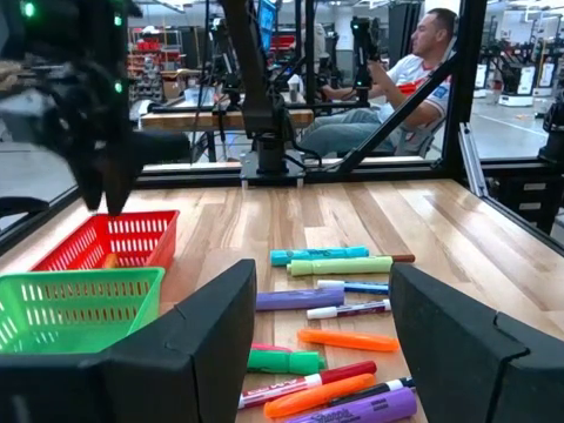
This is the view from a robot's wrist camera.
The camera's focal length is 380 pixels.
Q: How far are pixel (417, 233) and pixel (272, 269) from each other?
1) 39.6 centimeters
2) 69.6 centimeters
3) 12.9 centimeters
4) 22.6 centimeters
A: 4
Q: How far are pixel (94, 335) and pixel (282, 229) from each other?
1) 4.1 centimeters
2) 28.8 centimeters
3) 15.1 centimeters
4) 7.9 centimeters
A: 2
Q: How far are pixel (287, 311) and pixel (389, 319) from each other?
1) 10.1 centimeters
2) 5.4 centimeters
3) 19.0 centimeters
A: 1
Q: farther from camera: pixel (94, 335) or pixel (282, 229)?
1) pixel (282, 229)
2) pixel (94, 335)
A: 1
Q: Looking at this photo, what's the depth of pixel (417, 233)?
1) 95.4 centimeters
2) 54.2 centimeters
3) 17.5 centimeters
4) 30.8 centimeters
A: 2
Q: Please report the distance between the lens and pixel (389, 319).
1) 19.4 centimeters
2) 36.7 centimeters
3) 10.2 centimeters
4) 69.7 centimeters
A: 2
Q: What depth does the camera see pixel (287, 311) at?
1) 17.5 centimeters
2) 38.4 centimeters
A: 2
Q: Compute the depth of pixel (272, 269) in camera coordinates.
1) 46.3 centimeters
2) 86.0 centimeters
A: 1
